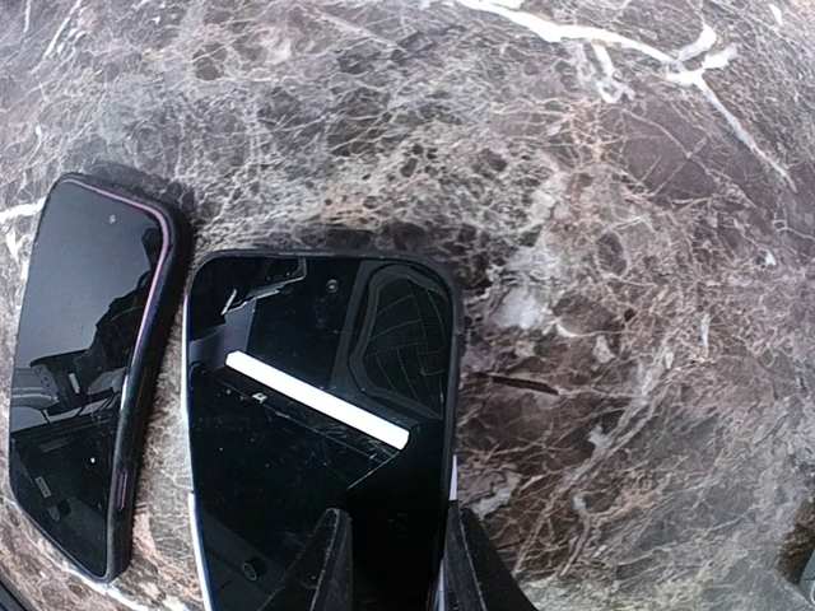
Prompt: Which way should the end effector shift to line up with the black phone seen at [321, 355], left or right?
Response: Left

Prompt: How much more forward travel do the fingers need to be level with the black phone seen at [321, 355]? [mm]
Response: 22 mm

